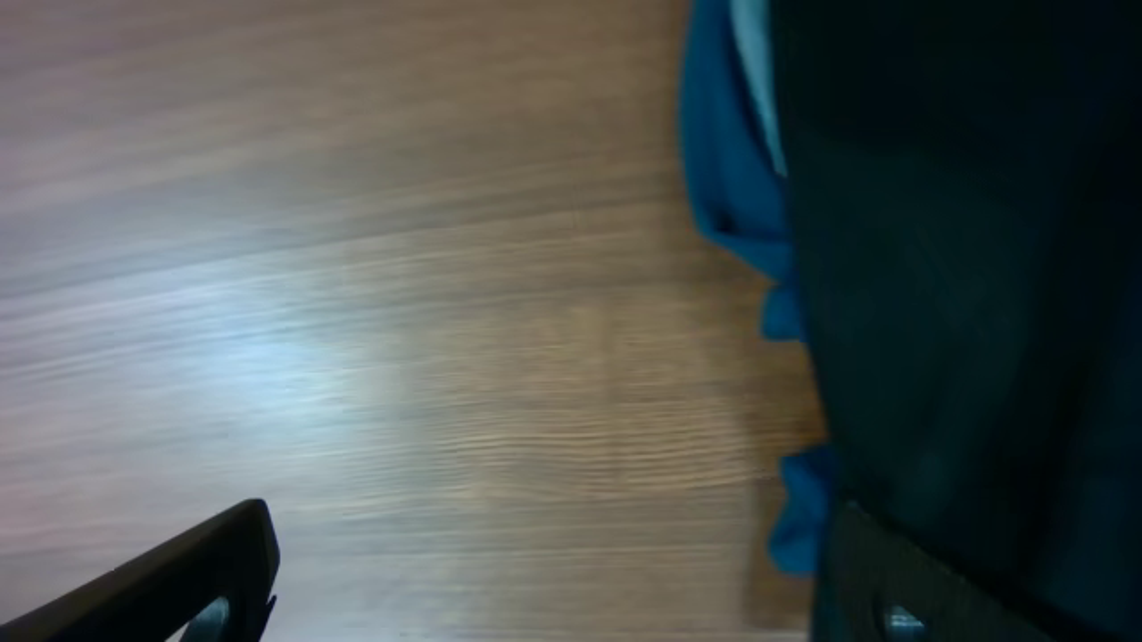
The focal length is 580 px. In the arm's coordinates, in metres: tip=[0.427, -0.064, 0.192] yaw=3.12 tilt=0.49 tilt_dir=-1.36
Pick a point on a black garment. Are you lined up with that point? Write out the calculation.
Black garment: at (960, 100)
Where the gripper would land: (615, 407)
Offset right in the picture ≈ 0.121 m
Offset up in the picture ≈ 0.115 m
Picture right, in the arm's axes = (cos(yaw), sin(yaw)) = (cos(3.12), sin(3.12)) = (-1.000, 0.022)
Picture up, in the arm's axes = (-sin(yaw), cos(yaw)) = (-0.022, -1.000)
Move = offset right × picture right + offset up × picture up = 0.121 × (-1.000, 0.022) + 0.115 × (-0.022, -1.000) = (-0.124, -0.112) m
New position = tip + move = (0.427, -0.064) + (-0.124, -0.112) = (0.303, -0.176) m
Length of the move = √((-0.124)² + (-0.112)²) = 0.167 m
Lined up (within 0.02 m)? 0.167 ≥ 0.02, so no
